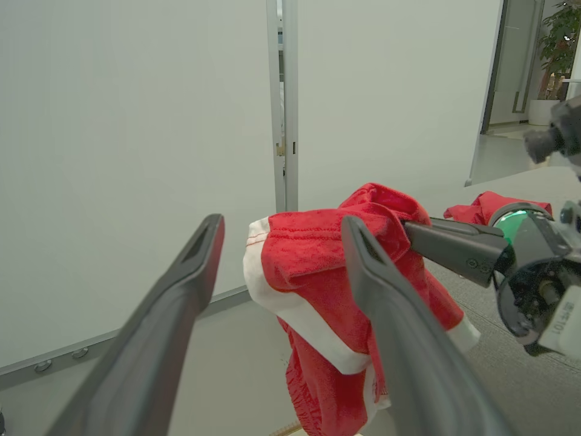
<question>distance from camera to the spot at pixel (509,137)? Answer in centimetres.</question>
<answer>About 383.3 cm.</answer>
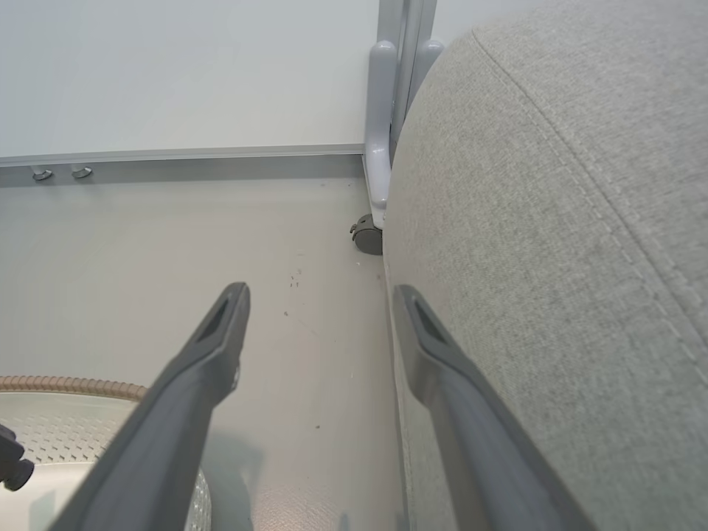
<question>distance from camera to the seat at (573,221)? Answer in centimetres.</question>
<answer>About 14.1 cm.</answer>
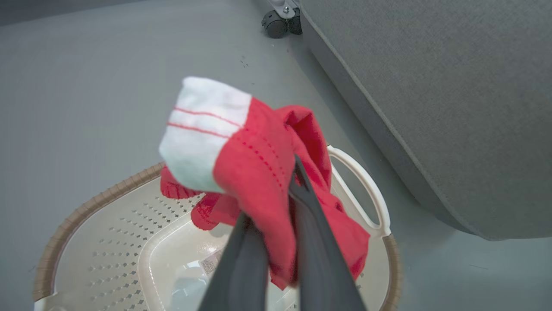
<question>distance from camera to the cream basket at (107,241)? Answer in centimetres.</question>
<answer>About 20.6 cm.</answer>
